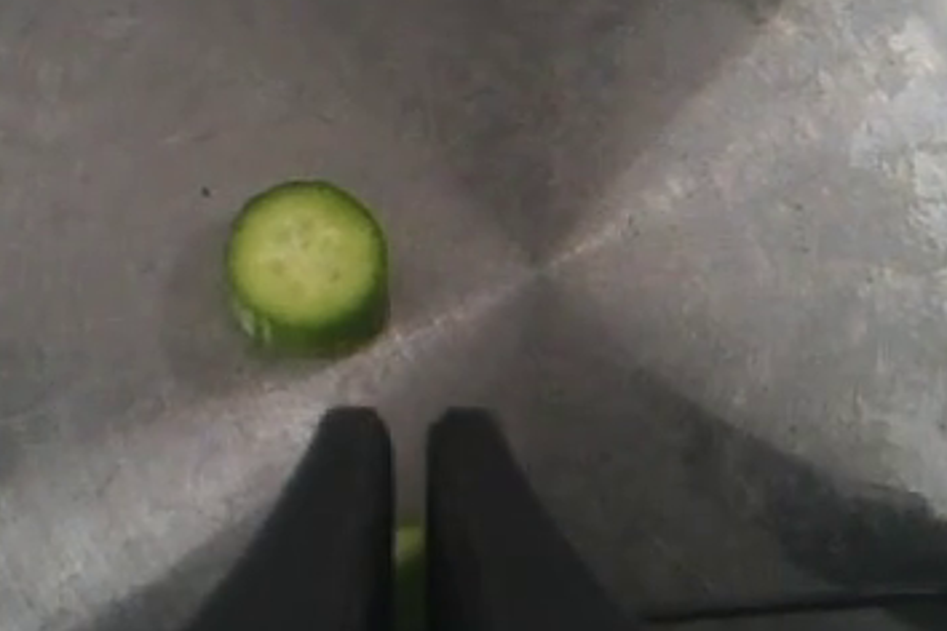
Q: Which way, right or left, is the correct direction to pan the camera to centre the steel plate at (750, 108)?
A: right
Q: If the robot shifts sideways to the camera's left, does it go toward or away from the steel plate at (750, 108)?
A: away from
